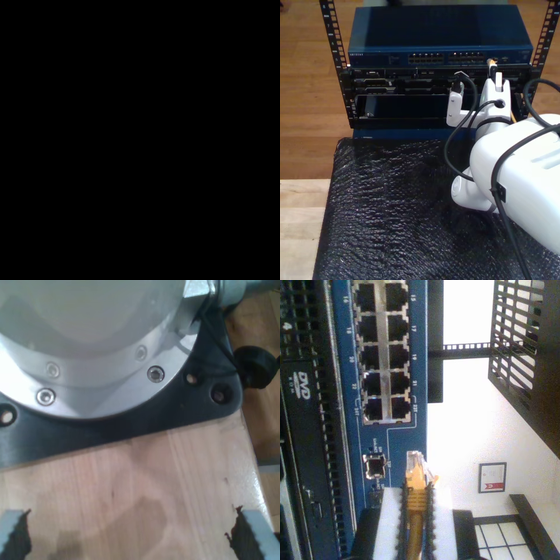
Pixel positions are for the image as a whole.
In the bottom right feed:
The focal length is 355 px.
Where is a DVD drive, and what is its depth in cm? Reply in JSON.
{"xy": [302, 385], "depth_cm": 16.8}
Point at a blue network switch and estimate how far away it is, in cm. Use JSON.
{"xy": [404, 356], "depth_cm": 17.9}
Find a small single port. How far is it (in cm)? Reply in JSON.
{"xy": [373, 467], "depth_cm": 20.3}
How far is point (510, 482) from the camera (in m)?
3.545
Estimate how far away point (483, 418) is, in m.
3.103
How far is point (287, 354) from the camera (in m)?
0.161
